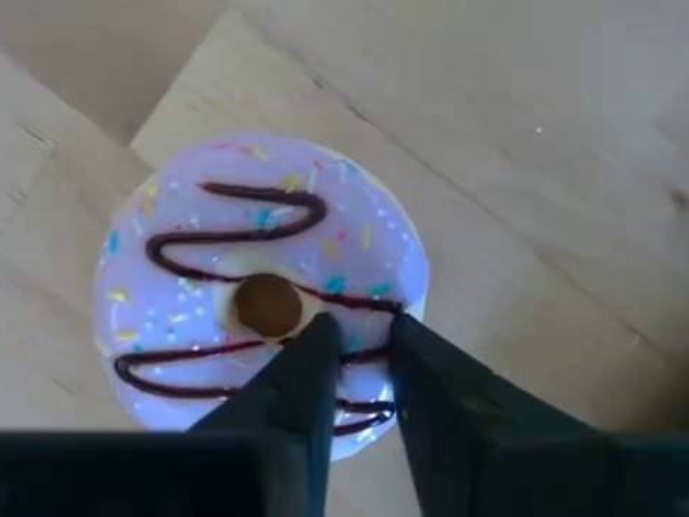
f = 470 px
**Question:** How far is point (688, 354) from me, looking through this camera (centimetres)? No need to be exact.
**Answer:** 14 cm

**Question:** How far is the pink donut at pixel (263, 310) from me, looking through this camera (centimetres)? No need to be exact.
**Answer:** 10 cm

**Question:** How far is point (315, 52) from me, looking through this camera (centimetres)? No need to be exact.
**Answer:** 12 cm

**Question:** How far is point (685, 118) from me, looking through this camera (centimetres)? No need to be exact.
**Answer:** 13 cm

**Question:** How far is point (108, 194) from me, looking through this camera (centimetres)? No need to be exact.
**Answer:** 13 cm

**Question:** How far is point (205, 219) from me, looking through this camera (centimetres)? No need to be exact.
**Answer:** 9 cm

